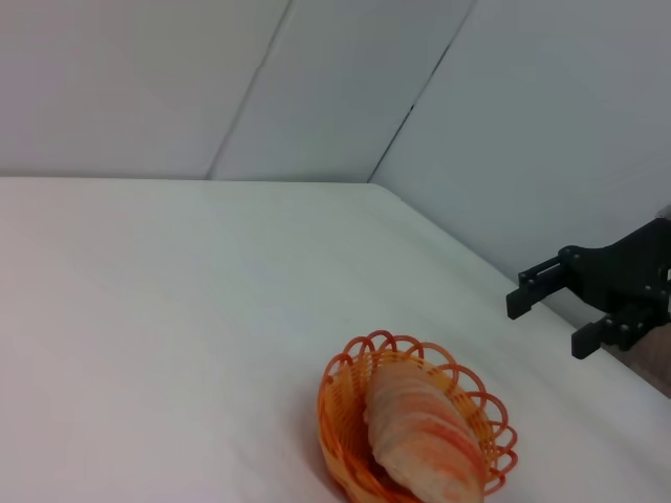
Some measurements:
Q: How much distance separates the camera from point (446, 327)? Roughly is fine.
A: 64 cm
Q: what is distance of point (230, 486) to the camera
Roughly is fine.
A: 33 cm
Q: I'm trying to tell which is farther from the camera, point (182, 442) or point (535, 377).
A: point (535, 377)
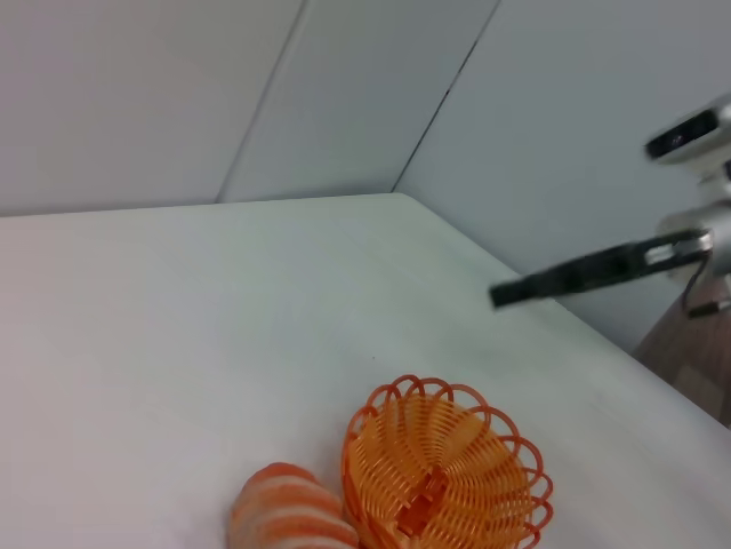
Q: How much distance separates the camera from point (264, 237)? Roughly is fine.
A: 65 cm
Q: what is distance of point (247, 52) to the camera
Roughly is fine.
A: 56 cm
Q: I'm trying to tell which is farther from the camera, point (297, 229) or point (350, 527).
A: point (297, 229)
